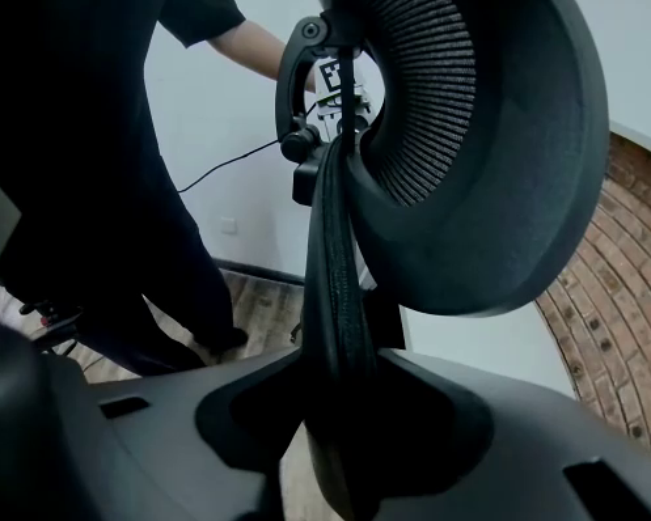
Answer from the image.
[request] Could you work out the distance between point (x=325, y=89) and point (x=263, y=348) (millimetres)? Return JSON.
[reply] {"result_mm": 1077}
[request] Could you work out the distance between point (x=258, y=160) and point (x=199, y=105) (millimetres)? Return JSON.
[reply] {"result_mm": 350}
[request] Could you work out the distance between point (x=228, y=143) and point (x=502, y=322) (millimetres)? Return JSON.
[reply] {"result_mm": 1168}
[request] Which object, point (x=263, y=348) or point (x=258, y=160), has more distance to the camera? Return JSON.
[reply] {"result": "point (x=263, y=348)"}
[request] Who is nearer to the camera, point (x=502, y=322) or point (x=228, y=143)? Return JSON.
[reply] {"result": "point (x=502, y=322)"}
[request] How far does point (x=210, y=170) lie from the point of view of this shot (millimetres)? Return JSON.
[reply] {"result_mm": 816}
[request] Quick one: depth of point (x=325, y=89) (millimetres)? Return JSON.
[reply] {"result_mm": 284}
